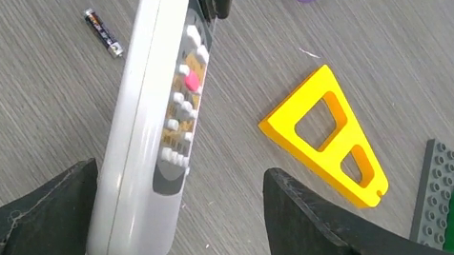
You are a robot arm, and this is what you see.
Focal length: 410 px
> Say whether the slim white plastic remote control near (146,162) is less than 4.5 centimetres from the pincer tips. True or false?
true
